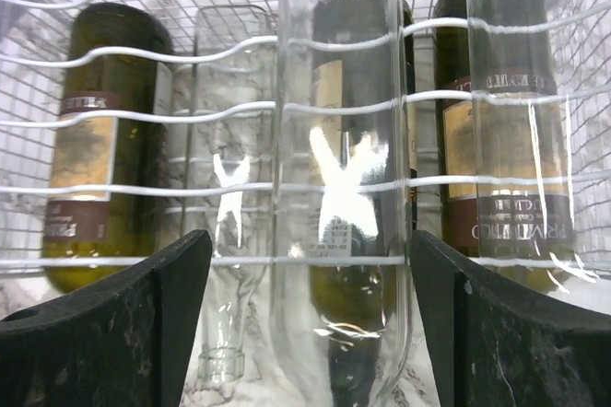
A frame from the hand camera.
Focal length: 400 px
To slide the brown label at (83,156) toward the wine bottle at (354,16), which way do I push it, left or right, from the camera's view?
Right
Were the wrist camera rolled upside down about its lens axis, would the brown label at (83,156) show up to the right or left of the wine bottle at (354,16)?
Right
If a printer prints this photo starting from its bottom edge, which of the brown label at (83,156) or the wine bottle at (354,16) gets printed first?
The brown label
